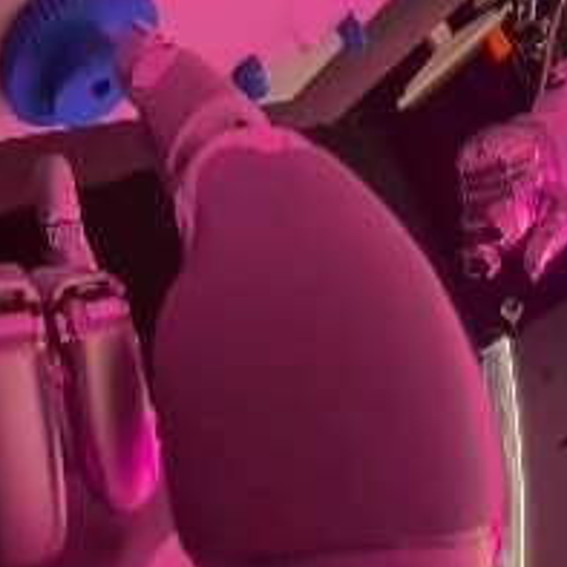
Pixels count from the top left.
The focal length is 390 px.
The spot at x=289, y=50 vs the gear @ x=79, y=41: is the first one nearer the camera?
No

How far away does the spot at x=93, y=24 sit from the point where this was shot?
Roughly 9.9 centimeters

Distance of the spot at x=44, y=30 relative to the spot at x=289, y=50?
Roughly 21.0 centimeters

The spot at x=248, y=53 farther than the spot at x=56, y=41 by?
Roughly 13.5 centimeters

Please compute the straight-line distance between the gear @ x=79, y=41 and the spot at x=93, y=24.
Roughly 0.7 centimeters

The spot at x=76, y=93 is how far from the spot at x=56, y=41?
Roughly 1.6 centimeters

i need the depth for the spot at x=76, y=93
Roughly 10.7 centimeters

